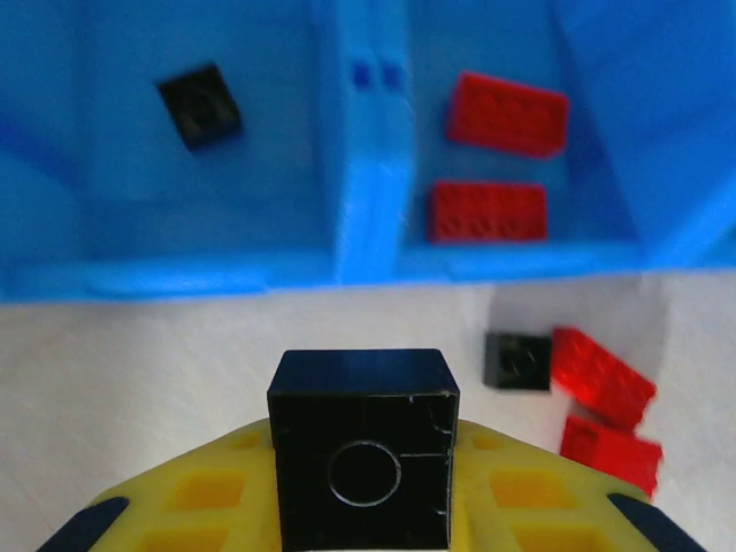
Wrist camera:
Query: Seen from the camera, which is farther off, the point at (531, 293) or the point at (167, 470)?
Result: The point at (531, 293), by depth.
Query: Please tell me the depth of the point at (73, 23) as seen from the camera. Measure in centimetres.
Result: I'd estimate 23.6 cm.
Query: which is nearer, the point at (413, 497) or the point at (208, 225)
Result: The point at (413, 497), by the look of it.
